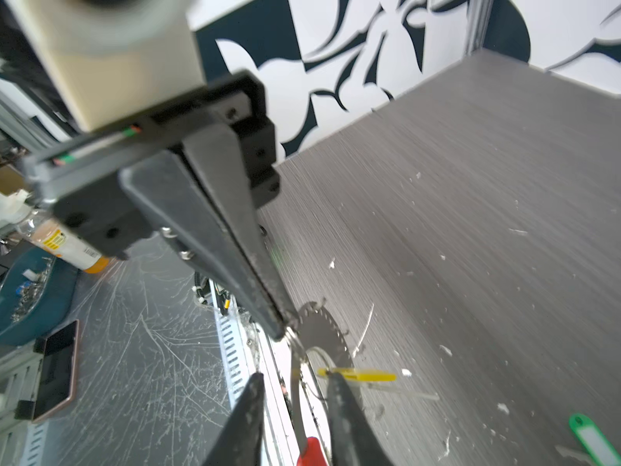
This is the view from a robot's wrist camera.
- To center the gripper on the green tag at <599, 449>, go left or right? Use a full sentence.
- For alignment with the green tag at <599, 449>, the direction of travel is right.
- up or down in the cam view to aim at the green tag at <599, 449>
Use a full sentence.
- In the wrist camera image, pointing straight at the green tag at <599, 449> requires the gripper to move down.
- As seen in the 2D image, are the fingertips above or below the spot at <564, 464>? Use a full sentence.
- In the 2D image, the fingertips are above the spot at <564, 464>.
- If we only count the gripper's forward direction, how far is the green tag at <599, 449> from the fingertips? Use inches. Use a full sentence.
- The axial distance from the jaws to the green tag at <599, 449> is 3.1 inches.
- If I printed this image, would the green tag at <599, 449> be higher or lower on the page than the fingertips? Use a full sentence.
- The green tag at <599, 449> is lower in the image.
